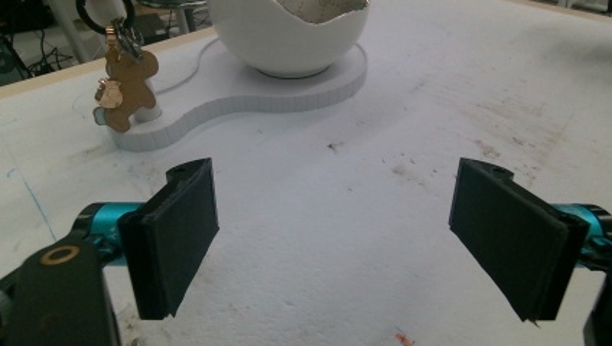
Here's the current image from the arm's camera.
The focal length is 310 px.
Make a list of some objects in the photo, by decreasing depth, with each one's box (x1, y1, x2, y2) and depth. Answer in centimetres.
- gray wavy tray: [110, 39, 367, 151]; 27.4 cm
- white ceramic bowl: [208, 0, 370, 78]; 23.1 cm
- brown bear keychain: [94, 20, 159, 133]; 20.1 cm

